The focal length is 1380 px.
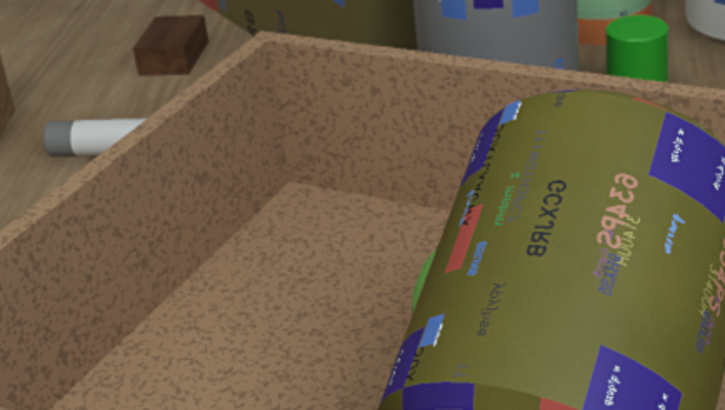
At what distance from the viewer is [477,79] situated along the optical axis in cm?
56.2

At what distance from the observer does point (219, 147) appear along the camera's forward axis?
0.586 meters

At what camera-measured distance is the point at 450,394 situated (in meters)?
0.350

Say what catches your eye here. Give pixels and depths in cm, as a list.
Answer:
- block [170, 45]: 75.8 cm
- jar [570, 339]: 34.8 cm

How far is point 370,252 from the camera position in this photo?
58.3cm

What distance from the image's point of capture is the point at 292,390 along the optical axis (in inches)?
20.04

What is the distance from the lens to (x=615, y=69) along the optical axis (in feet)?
2.123

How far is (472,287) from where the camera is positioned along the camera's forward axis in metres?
0.367

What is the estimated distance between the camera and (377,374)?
1.679 ft

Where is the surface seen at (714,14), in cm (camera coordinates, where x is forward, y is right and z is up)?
(71.2, 18.4, 10.0)
